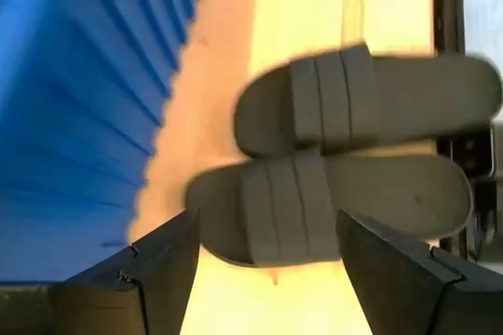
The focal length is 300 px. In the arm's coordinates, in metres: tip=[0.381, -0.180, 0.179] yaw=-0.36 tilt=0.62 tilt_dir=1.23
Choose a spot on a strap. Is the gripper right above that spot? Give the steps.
Strap: pixel (358, 63)
Spot straight below the gripper: (250, 239)
Offset right in the picture ≈ 0.092 m
Offset up in the picture ≈ 0.141 m
Picture right, in the arm's axes = (cos(yaw), sin(yaw)) = (cos(-0.36), sin(-0.36)) = (0.936, -0.352)
Picture up, in the arm's axes = (-sin(yaw), cos(yaw)) = (0.352, 0.936)
Move = offset right × picture right + offset up × picture up = 0.092 × (0.936, -0.352) + 0.141 × (0.352, 0.936) = (0.136, 0.100) m
Goal = tip + move = (0.381, -0.180) + (0.136, 0.100) = (0.517, -0.080) m
Length of the move = √(0.136² + 0.100²) = 0.169 m
Lined up (within 0.02 m)? 0.169 ≥ 0.02, so no
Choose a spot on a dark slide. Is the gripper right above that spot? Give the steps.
Dark slide: pixel (346, 100)
Spot straight below the gripper: (250, 239)
Offset right in the picture ≈ 0.081 m
Offset up in the picture ≈ 0.111 m
Picture right, in the arm's axes = (cos(yaw), sin(yaw)) = (cos(-0.36), sin(-0.36)) = (0.936, -0.352)
Picture up, in the arm's axes = (-sin(yaw), cos(yaw)) = (0.352, 0.936)
Move = offset right × picture right + offset up × picture up = 0.081 × (0.936, -0.352) + 0.111 × (0.352, 0.936) = (0.115, 0.075) m
Goal = tip + move = (0.381, -0.180) + (0.115, 0.075) = (0.496, -0.105) m
Length of the move = √(0.115² + 0.075²) = 0.137 m
Lined up (within 0.02 m)? 0.137 ≥ 0.02, so no
